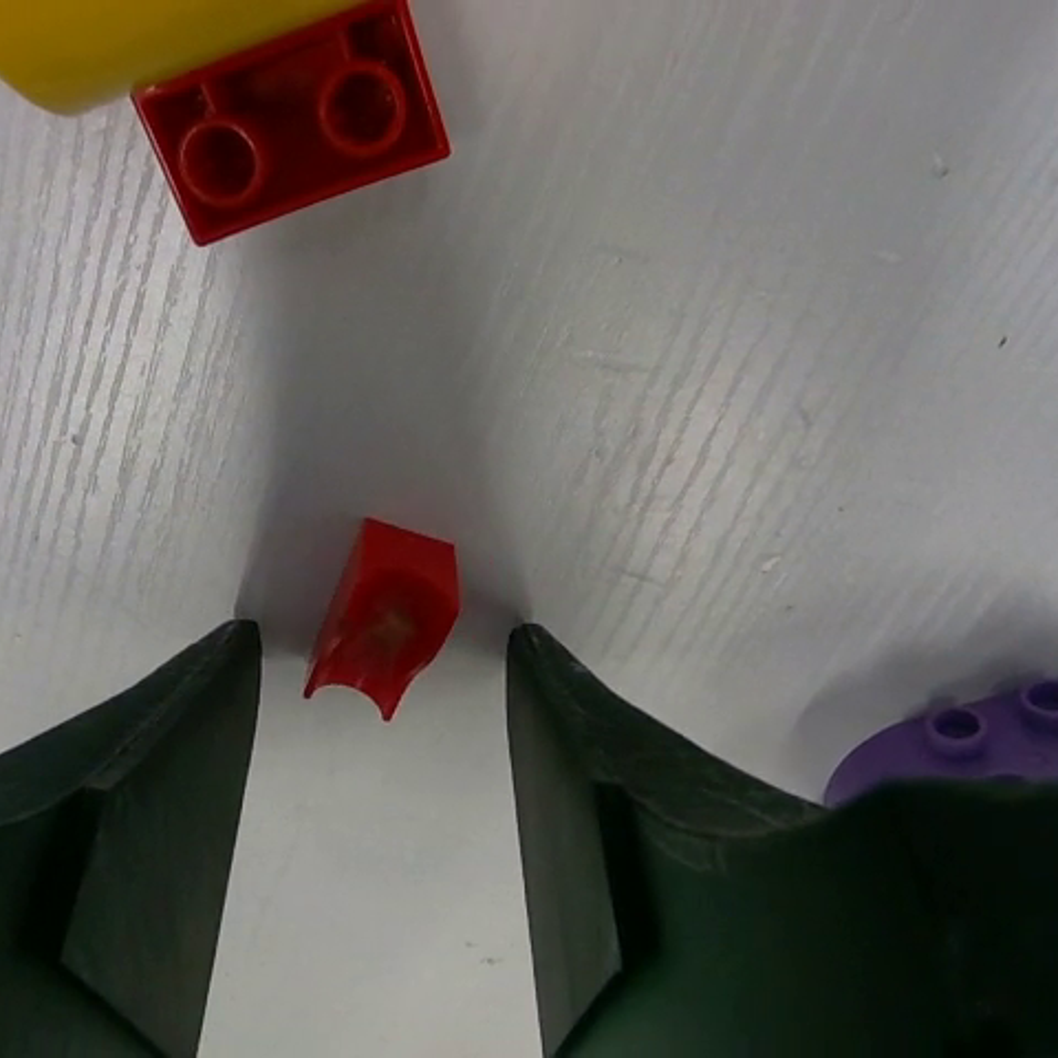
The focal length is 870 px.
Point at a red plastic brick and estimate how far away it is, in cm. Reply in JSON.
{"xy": [314, 115], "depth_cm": 9.0}
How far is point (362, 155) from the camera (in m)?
0.090
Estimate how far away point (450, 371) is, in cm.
12.3
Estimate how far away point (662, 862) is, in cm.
5.6
